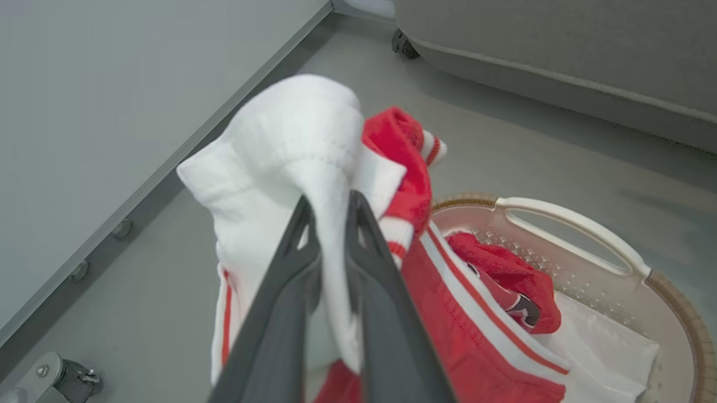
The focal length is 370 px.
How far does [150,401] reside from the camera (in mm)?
453

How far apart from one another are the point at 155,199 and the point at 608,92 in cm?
67.2

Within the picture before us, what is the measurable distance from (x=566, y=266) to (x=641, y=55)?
0.682 feet

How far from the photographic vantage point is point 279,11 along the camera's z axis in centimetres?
59.7

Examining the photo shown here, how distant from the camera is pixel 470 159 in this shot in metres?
0.523

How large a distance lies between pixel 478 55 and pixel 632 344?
33.5 centimetres

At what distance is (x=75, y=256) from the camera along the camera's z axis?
1.650 feet

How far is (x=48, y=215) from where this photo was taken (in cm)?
44.9

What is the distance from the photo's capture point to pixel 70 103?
41.4 cm

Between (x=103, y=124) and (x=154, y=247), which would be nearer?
(x=103, y=124)

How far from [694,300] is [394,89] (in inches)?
18.19

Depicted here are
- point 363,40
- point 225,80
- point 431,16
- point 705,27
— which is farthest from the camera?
point 363,40

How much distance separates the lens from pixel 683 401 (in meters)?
0.255

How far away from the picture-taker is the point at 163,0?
0.446m

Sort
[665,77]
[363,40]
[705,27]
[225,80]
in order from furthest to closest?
[363,40]
[225,80]
[665,77]
[705,27]

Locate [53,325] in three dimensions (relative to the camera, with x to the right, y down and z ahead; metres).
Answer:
(-0.485, 0.201, 0.543)

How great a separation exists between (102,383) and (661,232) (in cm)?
71.7

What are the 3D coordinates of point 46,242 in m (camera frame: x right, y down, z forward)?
(-0.426, 0.058, 0.462)

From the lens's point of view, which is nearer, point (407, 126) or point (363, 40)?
point (407, 126)

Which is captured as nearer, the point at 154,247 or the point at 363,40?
the point at 154,247

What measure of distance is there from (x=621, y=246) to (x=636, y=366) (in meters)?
0.106

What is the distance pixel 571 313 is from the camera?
0.350 m

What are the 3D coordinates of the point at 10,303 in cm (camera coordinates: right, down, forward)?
(-47.7, 14.3, 45.5)
